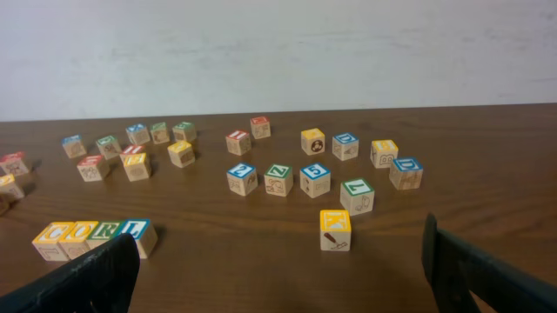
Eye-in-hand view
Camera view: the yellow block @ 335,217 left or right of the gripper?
Right, no doubt.
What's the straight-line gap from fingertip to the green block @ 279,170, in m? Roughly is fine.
I estimate 0.28 m.
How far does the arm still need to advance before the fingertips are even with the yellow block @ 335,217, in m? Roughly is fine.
The yellow block @ 335,217: 0.16 m.
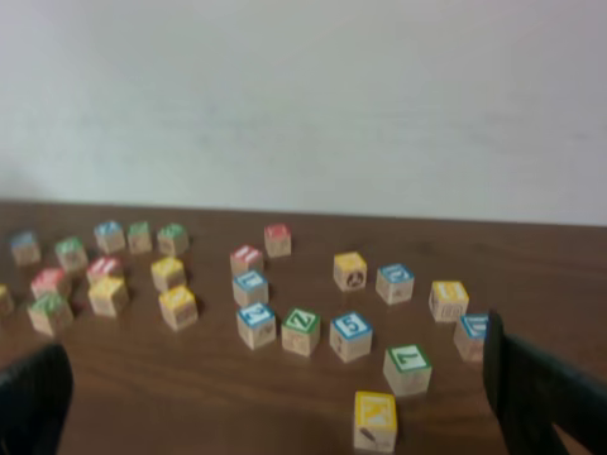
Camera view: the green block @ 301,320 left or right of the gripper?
Right, no doubt.
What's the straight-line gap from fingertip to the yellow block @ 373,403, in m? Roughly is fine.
I estimate 0.26 m.
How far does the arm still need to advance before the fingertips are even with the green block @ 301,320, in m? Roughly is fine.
The green block @ 301,320: 0.26 m.
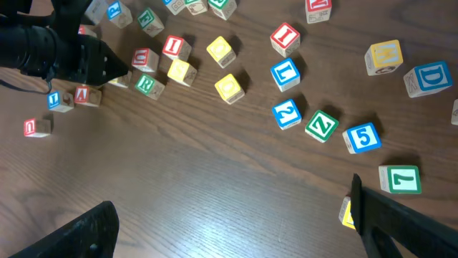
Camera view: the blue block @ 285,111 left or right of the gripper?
Right, no doubt.
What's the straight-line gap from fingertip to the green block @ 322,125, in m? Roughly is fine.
I estimate 0.23 m.
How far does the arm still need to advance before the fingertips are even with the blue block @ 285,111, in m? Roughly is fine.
The blue block @ 285,111: 0.21 m.
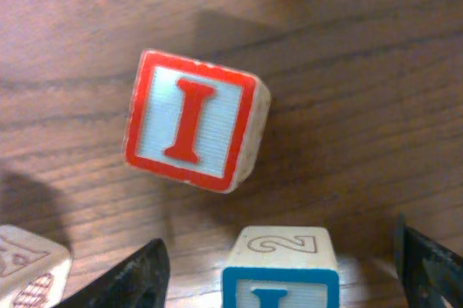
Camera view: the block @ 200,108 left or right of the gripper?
Left, no doubt.
